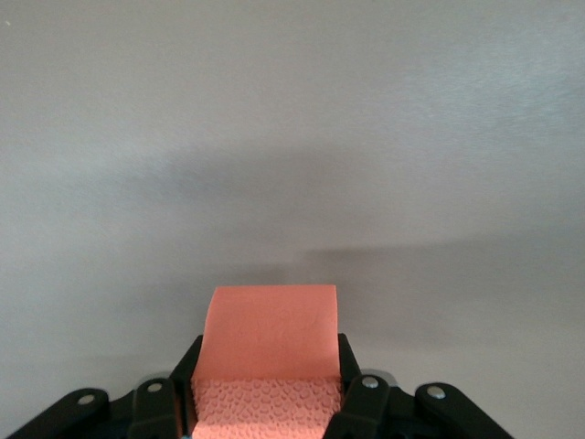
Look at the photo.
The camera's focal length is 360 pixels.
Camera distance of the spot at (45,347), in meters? around 0.284 m
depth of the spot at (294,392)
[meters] around 0.119 m
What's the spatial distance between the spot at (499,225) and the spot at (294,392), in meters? around 0.163 m
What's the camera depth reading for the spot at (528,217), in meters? around 0.207 m
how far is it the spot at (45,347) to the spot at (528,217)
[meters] around 0.364 m
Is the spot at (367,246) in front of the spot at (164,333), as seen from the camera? yes
